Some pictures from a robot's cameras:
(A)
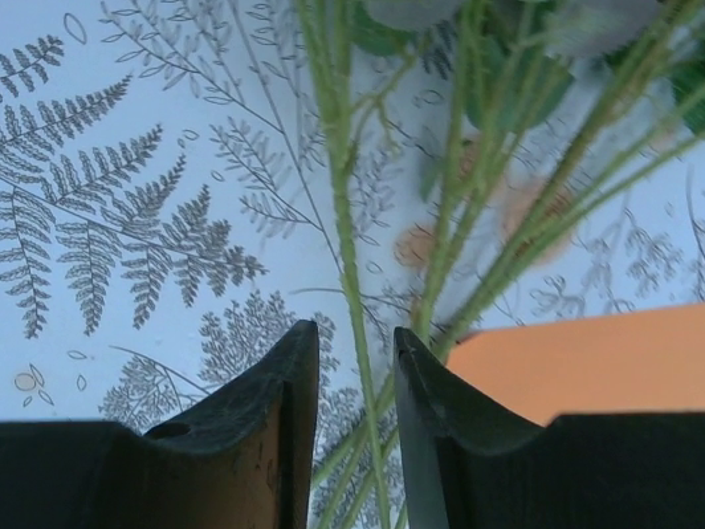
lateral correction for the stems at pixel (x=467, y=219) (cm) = 4.7 right
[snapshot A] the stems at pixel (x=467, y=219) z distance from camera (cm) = 21.6
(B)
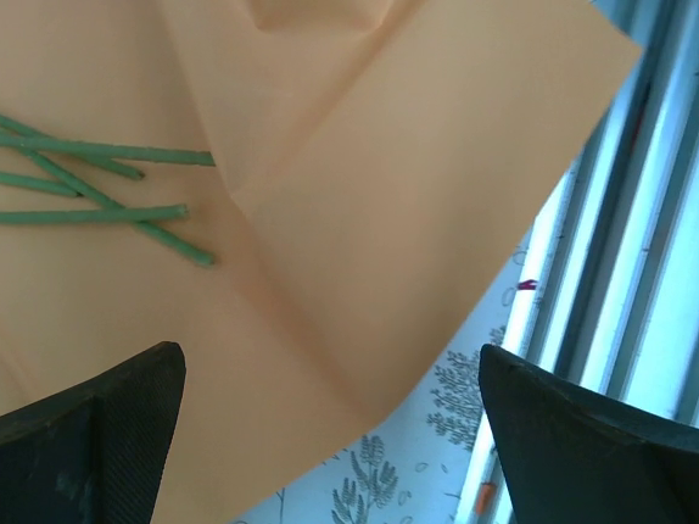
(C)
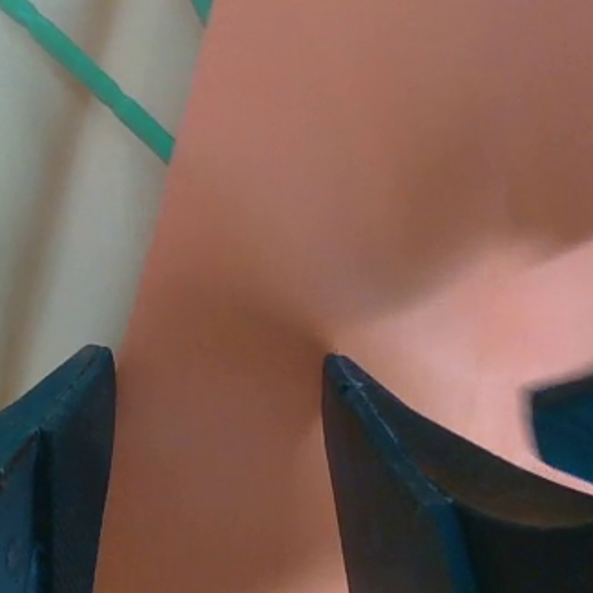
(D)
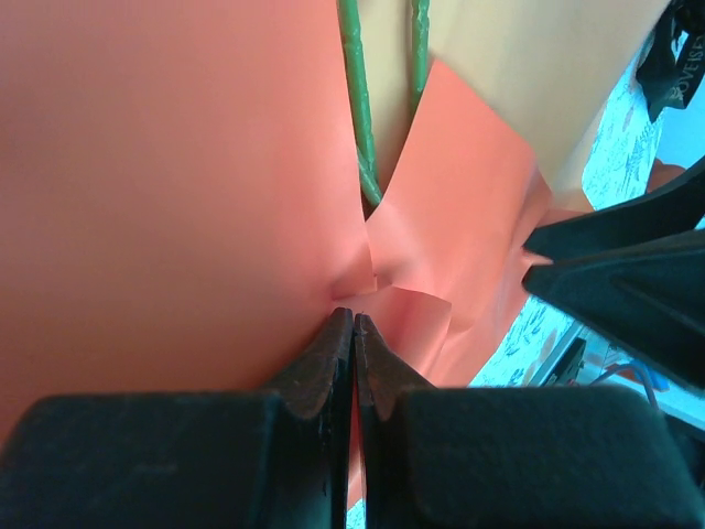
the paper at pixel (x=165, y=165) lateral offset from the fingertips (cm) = 4.0 left
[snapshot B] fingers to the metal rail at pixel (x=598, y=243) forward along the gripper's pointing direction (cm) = 6.0
